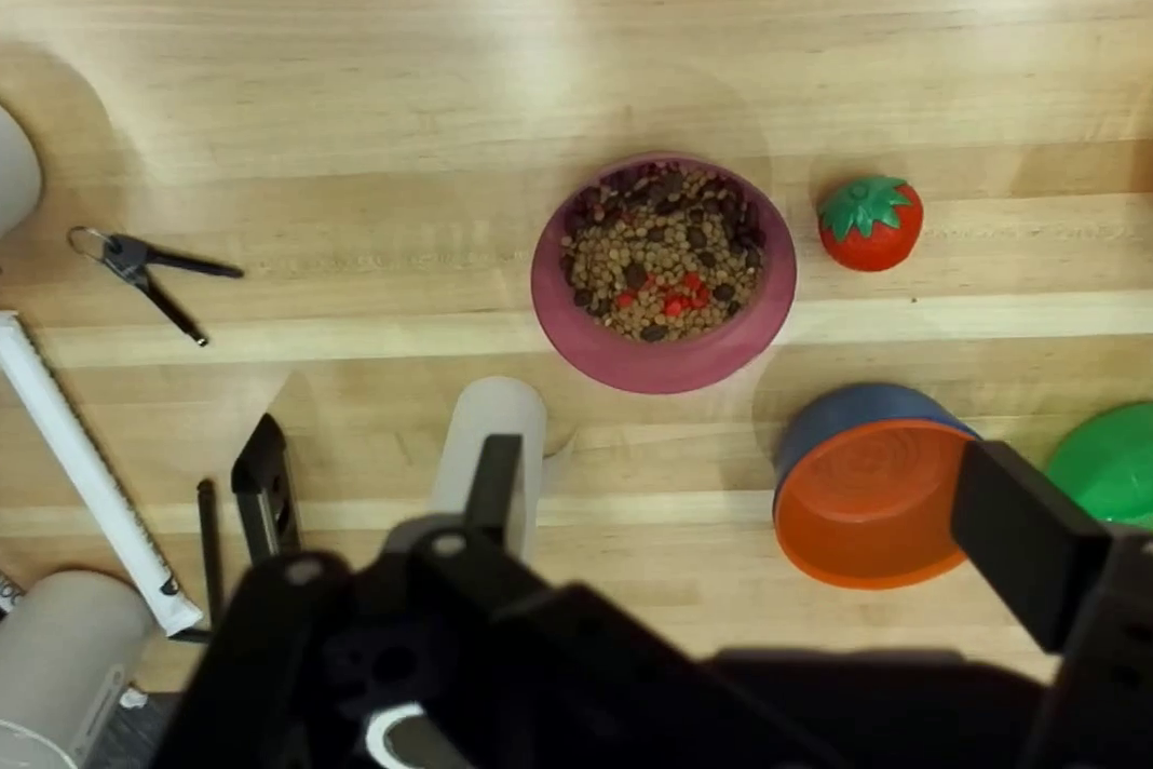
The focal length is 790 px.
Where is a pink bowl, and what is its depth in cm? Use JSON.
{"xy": [667, 364], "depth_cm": 39.9}
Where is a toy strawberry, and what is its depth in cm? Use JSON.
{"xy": [881, 234], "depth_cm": 34.6}
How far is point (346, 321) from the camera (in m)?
0.425
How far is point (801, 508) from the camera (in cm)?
46.4
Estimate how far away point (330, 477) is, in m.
0.489
